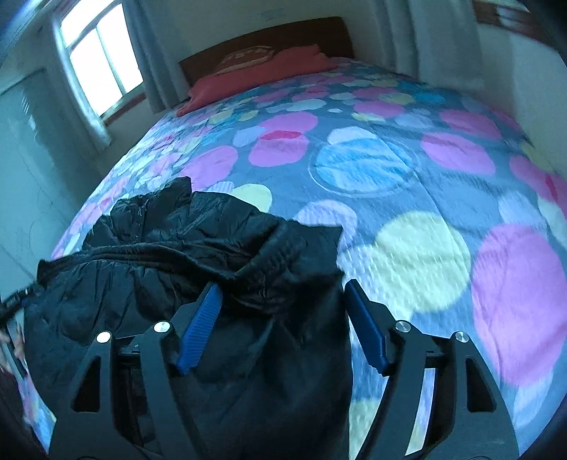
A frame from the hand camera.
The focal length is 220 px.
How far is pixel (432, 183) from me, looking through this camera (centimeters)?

~21.4 cm

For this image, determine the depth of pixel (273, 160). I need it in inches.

~13.5 in

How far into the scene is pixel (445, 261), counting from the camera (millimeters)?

~154 mm

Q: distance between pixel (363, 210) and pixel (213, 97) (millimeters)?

~1165 mm

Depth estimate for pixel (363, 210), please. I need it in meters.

~0.222 m

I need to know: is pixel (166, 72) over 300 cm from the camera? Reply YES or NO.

NO

